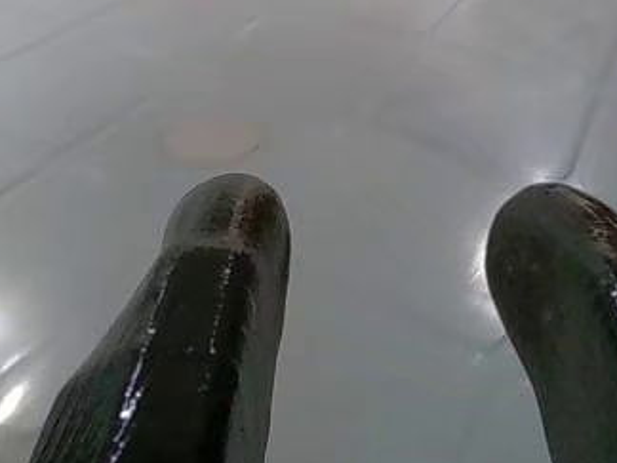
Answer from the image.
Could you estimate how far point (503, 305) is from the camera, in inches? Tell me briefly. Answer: The distance between the lens and point (503, 305) is 4.0 in.
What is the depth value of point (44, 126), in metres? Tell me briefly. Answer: In this image, the depth of point (44, 126) is roughly 0.410 m.
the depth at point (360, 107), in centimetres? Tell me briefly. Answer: The range from the camera to point (360, 107) is 41.4 cm.
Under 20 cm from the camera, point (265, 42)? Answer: No.
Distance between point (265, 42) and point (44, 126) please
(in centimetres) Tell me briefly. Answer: Between point (265, 42) and point (44, 126), the distance is 15.6 cm.
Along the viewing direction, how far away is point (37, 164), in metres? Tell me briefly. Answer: From the lens, point (37, 164) is about 0.378 m away.
